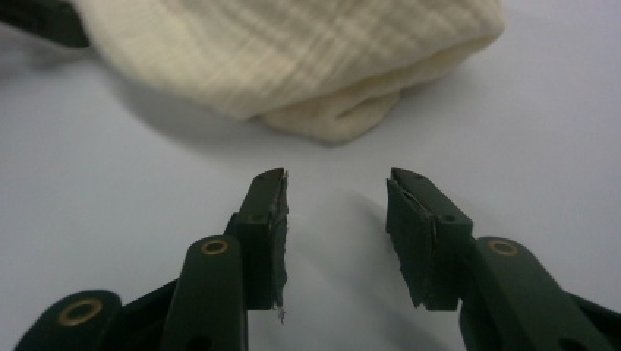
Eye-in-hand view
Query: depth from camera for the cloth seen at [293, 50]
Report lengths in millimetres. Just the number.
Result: 115
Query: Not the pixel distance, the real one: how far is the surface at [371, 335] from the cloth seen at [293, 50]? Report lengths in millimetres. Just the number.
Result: 100
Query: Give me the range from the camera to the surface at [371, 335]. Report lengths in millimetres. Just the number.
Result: 99
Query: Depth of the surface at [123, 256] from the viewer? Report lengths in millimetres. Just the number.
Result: 117
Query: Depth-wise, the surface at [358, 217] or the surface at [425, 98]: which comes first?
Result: surface at [358, 217]
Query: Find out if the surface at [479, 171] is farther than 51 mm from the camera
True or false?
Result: true
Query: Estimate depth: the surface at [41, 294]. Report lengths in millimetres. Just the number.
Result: 112
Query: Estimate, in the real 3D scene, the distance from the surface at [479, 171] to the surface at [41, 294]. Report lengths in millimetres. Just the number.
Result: 168
